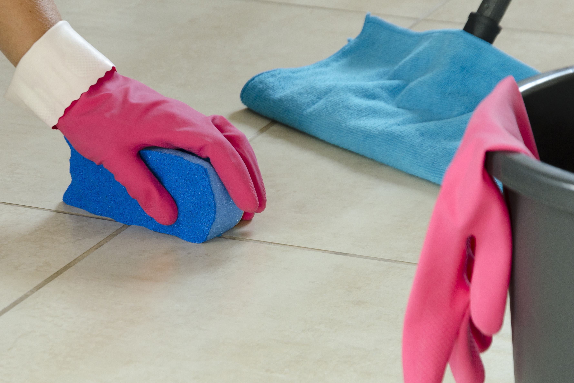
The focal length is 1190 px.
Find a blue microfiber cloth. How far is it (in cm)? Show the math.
Pixel: (390, 93)
Edge pixels: (247, 105), (537, 71)
Size in the image = √((537 − 247)² + (105 − 71)²) = 292 px
Real size ≈ 33.8 cm
Depth = focal length × real size ÷ size in the image = 1190 × 33.8 ÷ 292 = 137.7 cm
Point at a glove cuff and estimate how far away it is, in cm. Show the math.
Pixel: (56, 73)
Edge pixels: (20, 107), (88, 42)
Size in the image = √((88 − 20)² + (107 − 42)²) = 94 px
Real size ≈ 9.1 cm
Depth = focal length × real size ÷ size in the image = 1190 × 9.1 ÷ 94 = 115.2 cm
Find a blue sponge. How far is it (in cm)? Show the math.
Pixel: (174, 177)
Edge pixels: (70, 183), (243, 212)
Size in the image = √((243 − 70)² + (212 − 183)²) = 175 px
Real size ≈ 16.7 cm
Depth = focal length × real size ÷ size in the image = 1190 × 16.7 ÷ 175 = 113.6 cm
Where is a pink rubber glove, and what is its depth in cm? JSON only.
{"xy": [464, 252], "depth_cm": 73.1}
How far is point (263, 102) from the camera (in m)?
1.410
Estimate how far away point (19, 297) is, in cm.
104.3
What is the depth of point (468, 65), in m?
1.366
